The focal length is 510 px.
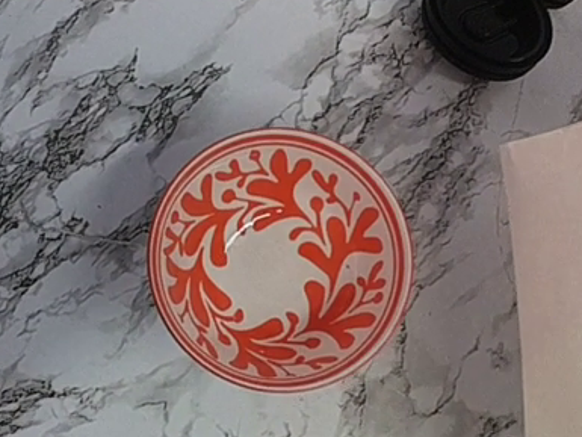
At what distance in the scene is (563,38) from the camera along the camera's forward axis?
0.346 metres

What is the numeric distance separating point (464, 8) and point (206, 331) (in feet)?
0.866

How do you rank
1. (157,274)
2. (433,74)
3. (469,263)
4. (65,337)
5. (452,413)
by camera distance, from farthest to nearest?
(433,74)
(469,263)
(452,413)
(65,337)
(157,274)

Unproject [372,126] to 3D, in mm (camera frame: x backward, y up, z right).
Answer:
(-300, 55, 49)

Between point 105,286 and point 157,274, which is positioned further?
point 105,286

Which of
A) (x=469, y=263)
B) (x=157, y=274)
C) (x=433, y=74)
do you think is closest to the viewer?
(x=157, y=274)

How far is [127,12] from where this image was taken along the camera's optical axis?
0.295 meters

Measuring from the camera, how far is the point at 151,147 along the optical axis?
0.277m

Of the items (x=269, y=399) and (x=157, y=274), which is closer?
(x=157, y=274)

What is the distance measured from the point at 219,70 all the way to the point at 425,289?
0.176 m

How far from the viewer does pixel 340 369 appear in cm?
20.8

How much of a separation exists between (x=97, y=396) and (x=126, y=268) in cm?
7.0

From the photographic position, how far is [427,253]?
28.6cm

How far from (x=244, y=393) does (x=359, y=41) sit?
22.4cm

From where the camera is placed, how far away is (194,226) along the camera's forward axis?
0.785 ft

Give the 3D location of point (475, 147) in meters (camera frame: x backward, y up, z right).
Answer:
(-0.308, 0.045, 0.117)

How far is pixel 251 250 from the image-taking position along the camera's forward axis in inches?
10.13

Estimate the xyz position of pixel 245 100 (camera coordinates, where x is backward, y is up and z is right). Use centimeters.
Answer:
(-29.2, 6.9, -2.6)

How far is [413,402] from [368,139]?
154mm

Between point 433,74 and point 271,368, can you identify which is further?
point 433,74

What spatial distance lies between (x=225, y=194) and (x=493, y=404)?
19.5 centimetres

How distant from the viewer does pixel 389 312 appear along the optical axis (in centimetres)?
21.9

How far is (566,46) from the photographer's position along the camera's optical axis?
1.129 ft
